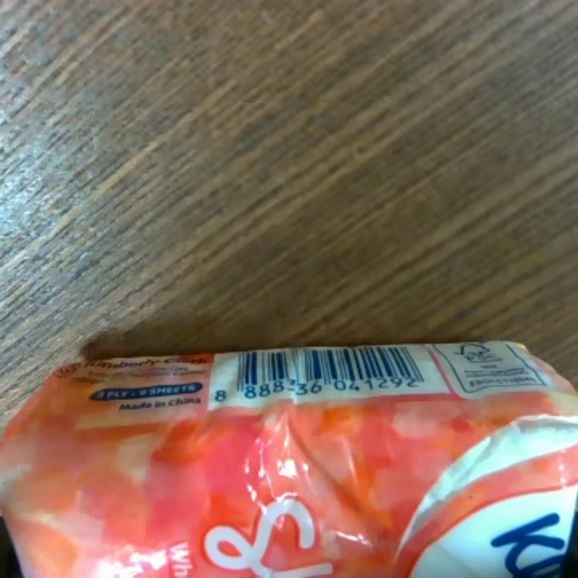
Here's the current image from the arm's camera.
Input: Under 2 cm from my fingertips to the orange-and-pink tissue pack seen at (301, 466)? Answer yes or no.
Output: No
